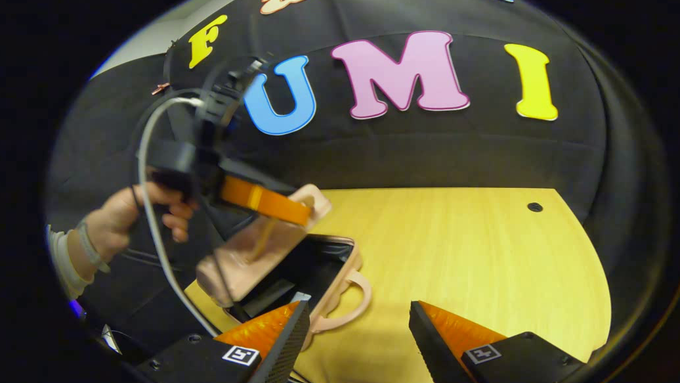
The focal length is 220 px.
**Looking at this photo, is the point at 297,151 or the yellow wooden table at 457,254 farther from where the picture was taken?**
the point at 297,151

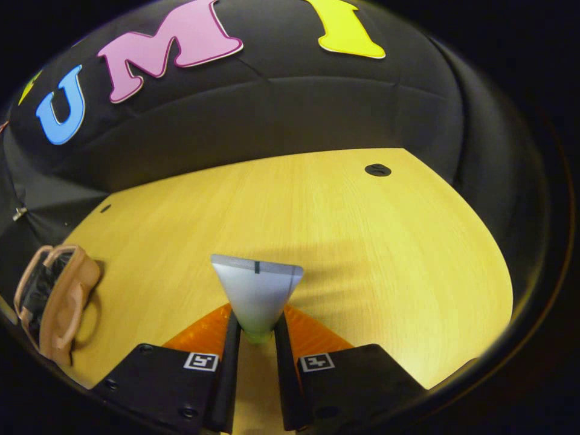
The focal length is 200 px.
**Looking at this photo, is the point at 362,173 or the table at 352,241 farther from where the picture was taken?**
the point at 362,173

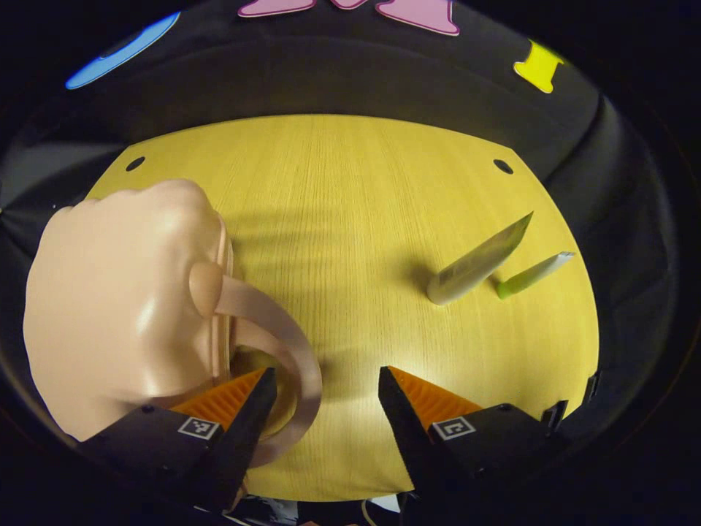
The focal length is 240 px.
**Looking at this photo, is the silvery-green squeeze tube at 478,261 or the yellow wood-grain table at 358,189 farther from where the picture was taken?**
the yellow wood-grain table

